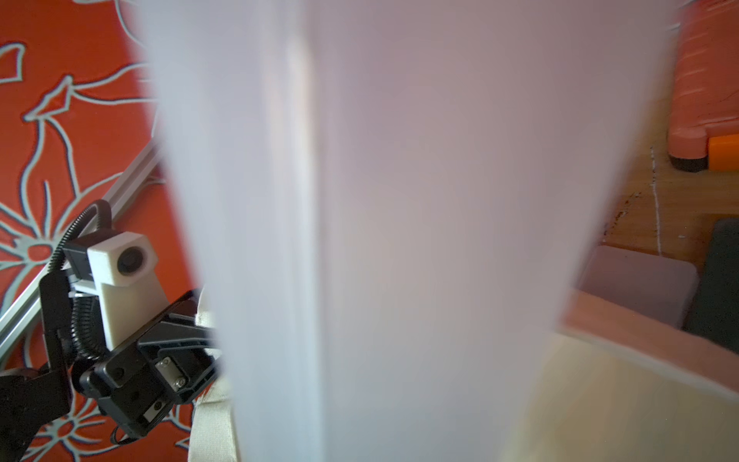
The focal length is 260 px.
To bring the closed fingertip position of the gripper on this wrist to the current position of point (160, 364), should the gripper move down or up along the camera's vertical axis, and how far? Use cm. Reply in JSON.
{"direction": "down", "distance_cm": 5.1}

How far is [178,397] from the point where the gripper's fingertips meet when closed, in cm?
20.4

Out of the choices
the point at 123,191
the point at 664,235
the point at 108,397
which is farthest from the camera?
the point at 123,191

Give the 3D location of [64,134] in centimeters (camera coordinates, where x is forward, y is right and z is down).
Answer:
(43.8, -50.5, -14.5)

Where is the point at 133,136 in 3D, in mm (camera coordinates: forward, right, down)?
(480, -425, -155)

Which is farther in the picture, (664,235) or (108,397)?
(664,235)

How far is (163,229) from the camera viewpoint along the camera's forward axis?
0.523 m

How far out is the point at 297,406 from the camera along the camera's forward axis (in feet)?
0.382

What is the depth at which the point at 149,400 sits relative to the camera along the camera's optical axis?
0.205 meters

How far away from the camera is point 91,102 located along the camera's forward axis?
1.484 feet

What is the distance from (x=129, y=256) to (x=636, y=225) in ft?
1.587

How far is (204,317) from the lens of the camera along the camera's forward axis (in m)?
0.212

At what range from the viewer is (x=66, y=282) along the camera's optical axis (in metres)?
0.211

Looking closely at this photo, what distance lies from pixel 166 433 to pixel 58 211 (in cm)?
44.0

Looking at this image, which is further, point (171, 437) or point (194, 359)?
point (171, 437)

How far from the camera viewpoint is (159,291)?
231 millimetres

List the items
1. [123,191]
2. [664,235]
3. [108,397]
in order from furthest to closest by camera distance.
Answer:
[123,191] → [664,235] → [108,397]

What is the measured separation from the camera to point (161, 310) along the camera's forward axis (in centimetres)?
22.9

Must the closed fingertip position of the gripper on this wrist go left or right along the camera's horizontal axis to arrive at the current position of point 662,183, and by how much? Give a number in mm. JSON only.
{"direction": "right", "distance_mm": 325}

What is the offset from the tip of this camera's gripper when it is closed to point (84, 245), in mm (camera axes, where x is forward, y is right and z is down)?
(104, -215, -37)

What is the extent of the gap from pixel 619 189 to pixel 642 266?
0.307ft

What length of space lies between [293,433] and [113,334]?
228 mm

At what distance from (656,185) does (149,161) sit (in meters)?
0.753

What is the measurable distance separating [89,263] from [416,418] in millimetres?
256

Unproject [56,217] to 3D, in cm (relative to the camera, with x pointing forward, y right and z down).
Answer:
(43.6, -51.7, -1.3)

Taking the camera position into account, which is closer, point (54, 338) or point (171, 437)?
point (54, 338)

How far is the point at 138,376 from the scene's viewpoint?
7.88 inches
